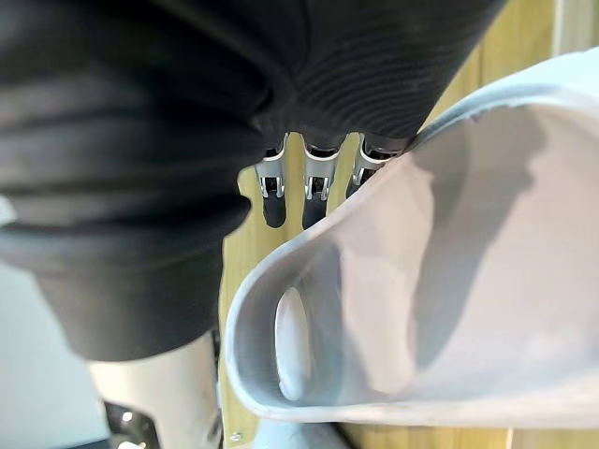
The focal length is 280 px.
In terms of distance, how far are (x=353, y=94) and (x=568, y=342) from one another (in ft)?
0.332

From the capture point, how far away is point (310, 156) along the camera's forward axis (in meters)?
0.121

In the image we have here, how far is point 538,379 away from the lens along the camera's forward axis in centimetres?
9.1

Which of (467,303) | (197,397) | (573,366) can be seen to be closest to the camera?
(197,397)

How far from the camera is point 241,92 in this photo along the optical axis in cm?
4.8

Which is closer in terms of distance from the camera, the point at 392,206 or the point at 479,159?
the point at 479,159

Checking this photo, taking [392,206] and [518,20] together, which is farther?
[392,206]

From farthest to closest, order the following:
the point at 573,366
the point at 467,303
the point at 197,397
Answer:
the point at 467,303 > the point at 573,366 > the point at 197,397

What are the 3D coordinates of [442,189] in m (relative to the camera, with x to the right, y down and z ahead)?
(0.057, -0.017, 0.106)

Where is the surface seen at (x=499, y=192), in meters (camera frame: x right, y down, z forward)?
(0.069, -0.014, 0.094)

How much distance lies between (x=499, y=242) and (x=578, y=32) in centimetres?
6.4

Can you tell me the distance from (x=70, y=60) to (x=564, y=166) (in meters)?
0.116

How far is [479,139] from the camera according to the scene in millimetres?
91

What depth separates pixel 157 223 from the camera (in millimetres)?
47

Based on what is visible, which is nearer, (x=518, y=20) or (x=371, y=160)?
(x=518, y=20)

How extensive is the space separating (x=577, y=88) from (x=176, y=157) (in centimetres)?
9.7

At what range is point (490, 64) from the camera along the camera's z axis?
0.084 metres

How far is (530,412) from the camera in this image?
0.091 metres

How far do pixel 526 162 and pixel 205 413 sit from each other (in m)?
0.114

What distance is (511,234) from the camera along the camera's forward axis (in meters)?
0.094

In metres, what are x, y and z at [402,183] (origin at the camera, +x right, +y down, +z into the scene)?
(0.044, -0.020, 0.113)

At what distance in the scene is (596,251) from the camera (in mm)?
84

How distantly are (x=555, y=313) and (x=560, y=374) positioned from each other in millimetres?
19
